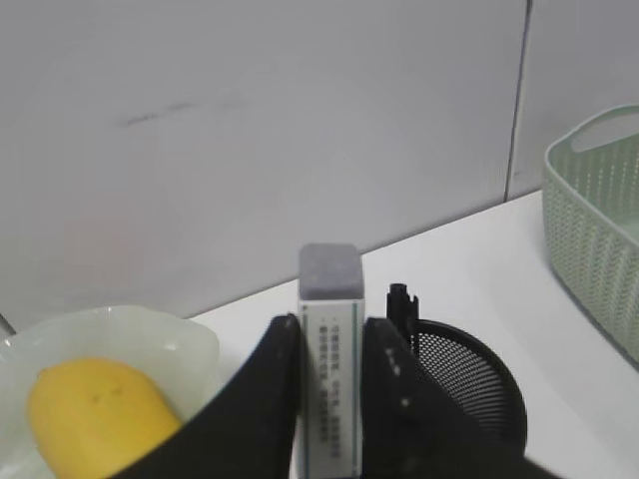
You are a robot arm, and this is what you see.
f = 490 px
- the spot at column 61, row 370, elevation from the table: 5.4 cm
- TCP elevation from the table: 17.6 cm
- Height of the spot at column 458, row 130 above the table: 8.0 cm
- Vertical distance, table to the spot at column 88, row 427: 5.3 cm
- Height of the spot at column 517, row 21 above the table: 15.1 cm
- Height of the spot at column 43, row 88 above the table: 18.7 cm
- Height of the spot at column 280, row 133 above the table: 12.3 cm
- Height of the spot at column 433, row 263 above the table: 0.0 cm
